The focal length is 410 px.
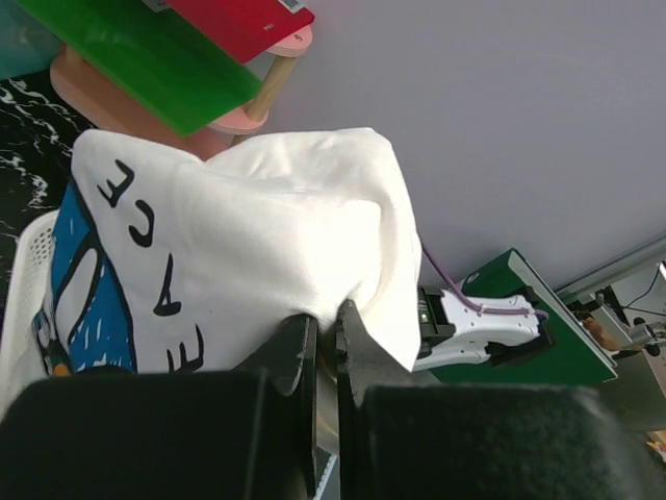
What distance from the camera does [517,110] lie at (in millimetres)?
642

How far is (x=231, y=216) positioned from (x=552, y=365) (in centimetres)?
78.0

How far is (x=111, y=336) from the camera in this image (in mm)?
180

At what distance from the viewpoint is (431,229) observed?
82.4 cm

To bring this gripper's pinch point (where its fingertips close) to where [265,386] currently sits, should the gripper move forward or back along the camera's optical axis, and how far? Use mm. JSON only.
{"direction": "back", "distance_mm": 109}

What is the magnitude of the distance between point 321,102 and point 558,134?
1.338 feet

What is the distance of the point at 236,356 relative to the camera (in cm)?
14.4

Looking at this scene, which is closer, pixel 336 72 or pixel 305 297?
pixel 305 297

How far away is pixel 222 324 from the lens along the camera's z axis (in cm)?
14.5

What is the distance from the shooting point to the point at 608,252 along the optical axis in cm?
72.0

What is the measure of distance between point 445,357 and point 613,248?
1.262 feet

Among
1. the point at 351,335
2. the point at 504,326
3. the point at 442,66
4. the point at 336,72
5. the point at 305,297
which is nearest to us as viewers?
the point at 351,335

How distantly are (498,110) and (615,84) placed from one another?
0.158 meters

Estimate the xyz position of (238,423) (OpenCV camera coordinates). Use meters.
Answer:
(-0.009, 0.016, 0.037)

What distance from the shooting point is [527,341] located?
0.569 metres

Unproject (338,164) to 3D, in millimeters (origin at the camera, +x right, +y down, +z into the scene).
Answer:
(2, -39, 177)

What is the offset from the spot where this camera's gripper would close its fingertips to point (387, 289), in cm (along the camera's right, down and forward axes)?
(2.3, -0.5, 1.2)

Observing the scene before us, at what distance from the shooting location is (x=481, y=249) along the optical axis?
809 millimetres

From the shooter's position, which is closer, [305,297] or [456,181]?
[305,297]

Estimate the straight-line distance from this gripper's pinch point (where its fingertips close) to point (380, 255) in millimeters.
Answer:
32

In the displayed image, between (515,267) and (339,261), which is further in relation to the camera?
(515,267)

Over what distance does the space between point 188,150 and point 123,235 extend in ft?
2.373

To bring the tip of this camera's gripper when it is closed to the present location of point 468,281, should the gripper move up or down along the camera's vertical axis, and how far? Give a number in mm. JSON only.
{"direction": "down", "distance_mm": 35}

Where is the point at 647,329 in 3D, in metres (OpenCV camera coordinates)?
(0.687, 0.166, 0.879)

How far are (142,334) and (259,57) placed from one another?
0.696m

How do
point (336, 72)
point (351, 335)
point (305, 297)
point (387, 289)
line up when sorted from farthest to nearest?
1. point (336, 72)
2. point (387, 289)
3. point (305, 297)
4. point (351, 335)

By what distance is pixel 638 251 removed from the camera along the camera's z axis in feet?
2.279
